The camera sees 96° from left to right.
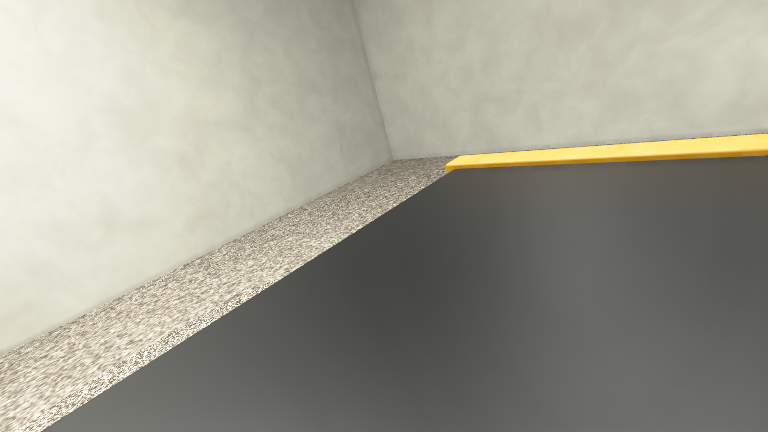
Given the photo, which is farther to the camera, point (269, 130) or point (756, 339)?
point (269, 130)

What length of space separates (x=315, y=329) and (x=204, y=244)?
3.496 meters

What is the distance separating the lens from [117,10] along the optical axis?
2.809 metres

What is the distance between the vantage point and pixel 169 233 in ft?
10.375

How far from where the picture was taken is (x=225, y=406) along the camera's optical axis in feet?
0.838

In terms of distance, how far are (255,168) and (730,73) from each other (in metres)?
4.107

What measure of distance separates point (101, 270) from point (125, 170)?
32.76 inches

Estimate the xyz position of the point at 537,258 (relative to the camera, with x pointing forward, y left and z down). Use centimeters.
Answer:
(32.7, -14.3, 4.0)

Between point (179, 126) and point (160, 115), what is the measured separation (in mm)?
164

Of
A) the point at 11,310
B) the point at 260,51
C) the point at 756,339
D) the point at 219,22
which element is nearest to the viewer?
the point at 756,339

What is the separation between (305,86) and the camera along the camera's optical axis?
4.075 meters

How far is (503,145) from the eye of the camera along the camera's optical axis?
3.985 m

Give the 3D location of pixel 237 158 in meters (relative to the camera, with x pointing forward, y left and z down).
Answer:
(3.560, 1.488, -0.584)

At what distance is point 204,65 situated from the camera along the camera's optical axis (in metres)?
3.290

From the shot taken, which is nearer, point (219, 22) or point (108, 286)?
point (108, 286)

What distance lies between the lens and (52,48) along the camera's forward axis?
2.555 m

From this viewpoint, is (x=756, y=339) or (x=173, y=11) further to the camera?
(x=173, y=11)

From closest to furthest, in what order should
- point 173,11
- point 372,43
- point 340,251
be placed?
point 340,251 → point 173,11 → point 372,43

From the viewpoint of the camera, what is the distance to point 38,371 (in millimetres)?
2119

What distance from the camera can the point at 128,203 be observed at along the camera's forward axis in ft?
9.622

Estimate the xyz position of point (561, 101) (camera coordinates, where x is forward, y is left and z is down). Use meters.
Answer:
(3.405, -1.724, -1.112)

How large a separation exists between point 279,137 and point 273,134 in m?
0.075

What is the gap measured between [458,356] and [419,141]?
466.0 centimetres
